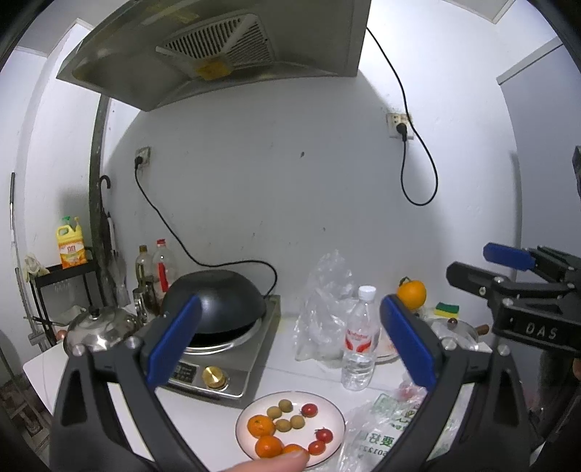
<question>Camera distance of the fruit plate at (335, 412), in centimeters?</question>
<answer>28 cm.</answer>
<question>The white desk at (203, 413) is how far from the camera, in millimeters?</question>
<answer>Somewhere near 296 mm.</answer>
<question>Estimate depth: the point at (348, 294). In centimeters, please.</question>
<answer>Maybe 52 cm.</answer>
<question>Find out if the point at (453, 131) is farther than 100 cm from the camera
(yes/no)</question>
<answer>No.</answer>
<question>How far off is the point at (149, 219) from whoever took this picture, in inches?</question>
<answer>Approximately 31 in.</answer>
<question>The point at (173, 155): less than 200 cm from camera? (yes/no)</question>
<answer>Yes.</answer>
